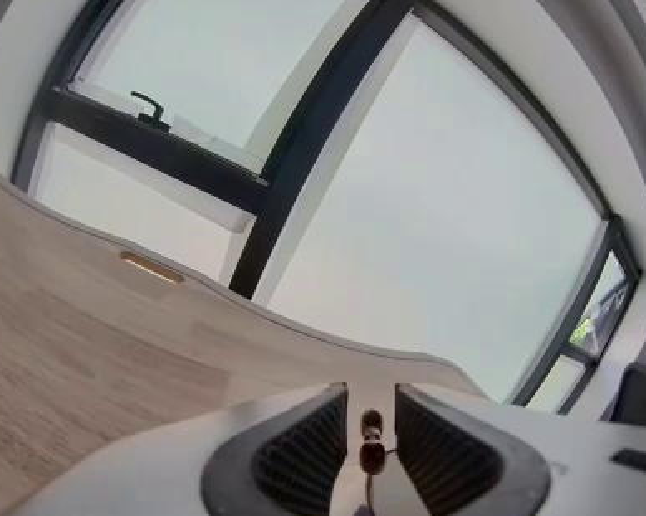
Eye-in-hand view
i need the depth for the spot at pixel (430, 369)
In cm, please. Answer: The estimated depth of the spot at pixel (430, 369) from the camera is 47.6 cm.
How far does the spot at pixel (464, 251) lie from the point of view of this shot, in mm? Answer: In camera coordinates, the spot at pixel (464, 251) has a depth of 889 mm.
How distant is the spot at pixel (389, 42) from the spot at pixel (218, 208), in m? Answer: In the real scene, the spot at pixel (218, 208) and the spot at pixel (389, 42) are separated by 0.786 m, point to point.
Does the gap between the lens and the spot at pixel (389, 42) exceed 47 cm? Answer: yes
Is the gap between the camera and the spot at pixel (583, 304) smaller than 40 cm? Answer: no
